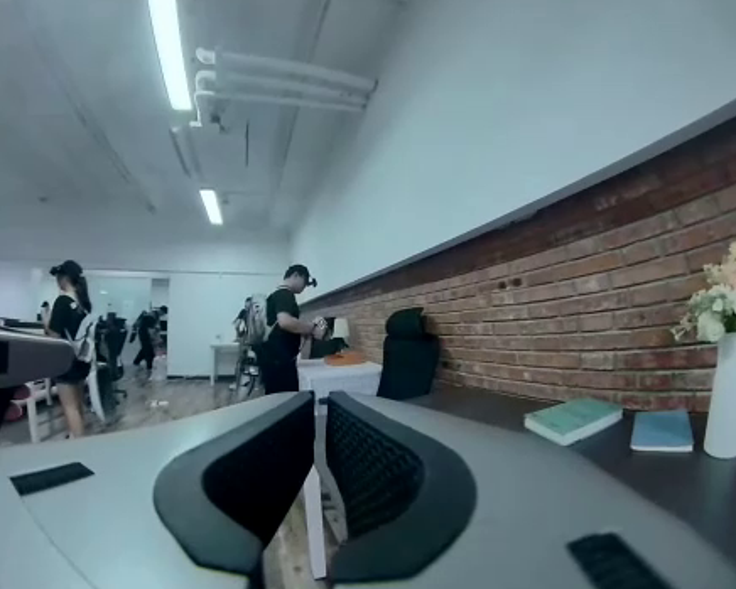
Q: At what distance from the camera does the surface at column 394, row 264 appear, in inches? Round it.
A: Approximately 58 in
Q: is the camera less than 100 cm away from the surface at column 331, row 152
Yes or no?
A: No
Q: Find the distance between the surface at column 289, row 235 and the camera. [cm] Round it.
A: Approximately 485 cm
